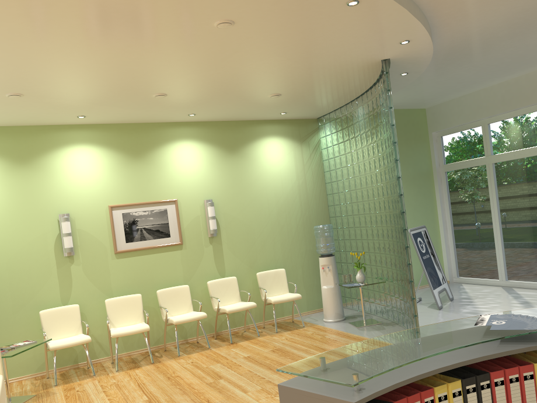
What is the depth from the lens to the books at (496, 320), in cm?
236.6
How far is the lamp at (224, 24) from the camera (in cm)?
425.3
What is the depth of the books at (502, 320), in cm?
235.6
